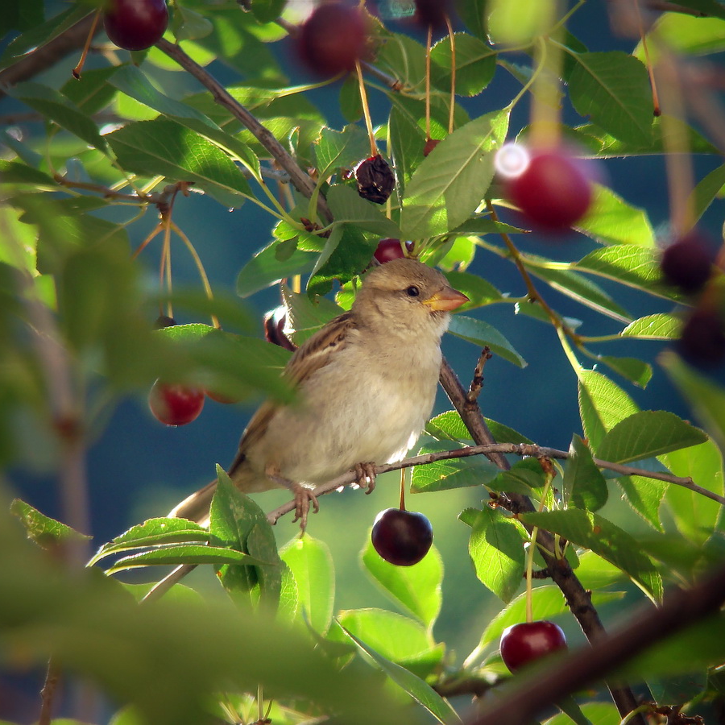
How much more remote from the camera is pixel (414, 297) than pixel (197, 168)?
Options: 0.30 m | 0.18 m | 0.48 m
Answer: 0.18 m
How much more remote from the camera is pixel (554, 565) than pixel (699, 267)?
Options: 0.04 m | 0.07 m
Answer: 0.07 m
I'd like the distance from the camera to the cherry tree branch at (518, 450).
Options: 0.10 m | 0.05 m | 0.20 m | 0.39 m
Answer: 0.39 m
How far is the cherry stem at (428, 86) from where the picture was taken?
Options: 0.80 m | 0.41 m
Answer: 0.41 m
How far is the cherry tree branch at (518, 450) away from the cherry stem at (428, 86)?
Options: 0.13 m | 0.09 m
Answer: 0.13 m
Distance of pixel (554, 565) relative to pixel (699, 267)?
Options: 0.03 m | 0.04 m | 0.07 m | 0.13 m
Answer: 0.13 m
how far is it pixel (414, 297) to pixel (197, 168)
Options: 0.20 m | 0.39 m
Answer: 0.20 m
